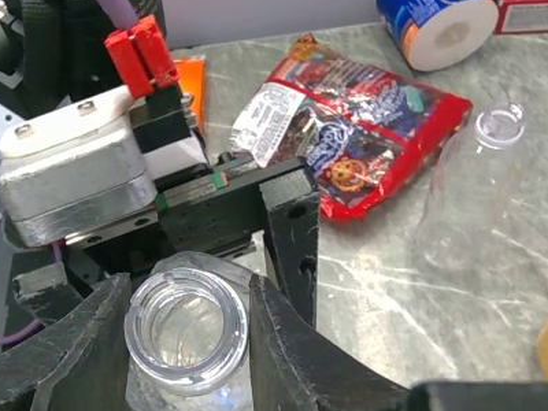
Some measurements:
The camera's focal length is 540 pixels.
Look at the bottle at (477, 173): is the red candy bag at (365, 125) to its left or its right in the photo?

left

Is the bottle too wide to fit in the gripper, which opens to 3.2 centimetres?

yep

